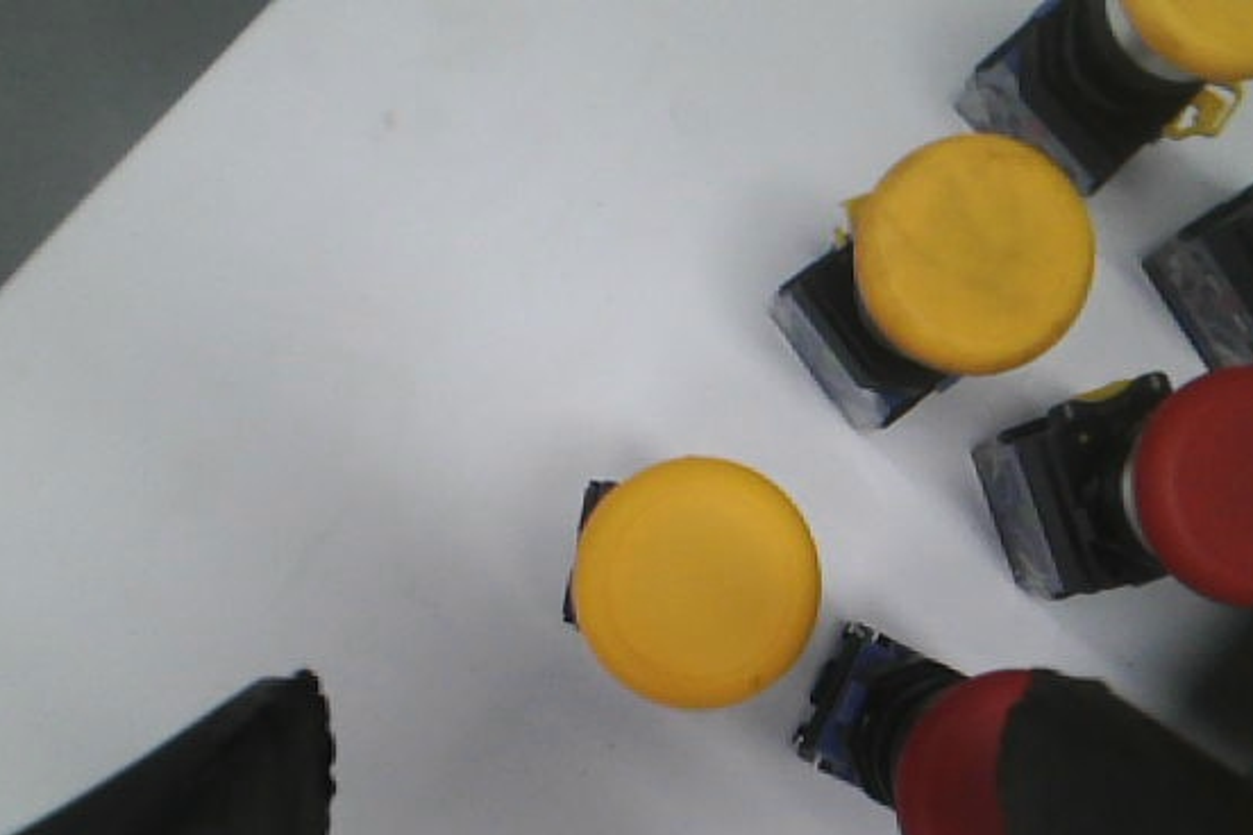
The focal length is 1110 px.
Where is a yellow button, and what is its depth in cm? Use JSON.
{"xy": [698, 568], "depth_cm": 16.9}
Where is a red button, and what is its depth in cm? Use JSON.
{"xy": [1251, 475], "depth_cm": 17.6}
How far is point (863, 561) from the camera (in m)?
0.247
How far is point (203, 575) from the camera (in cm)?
23.4
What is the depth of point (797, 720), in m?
0.244
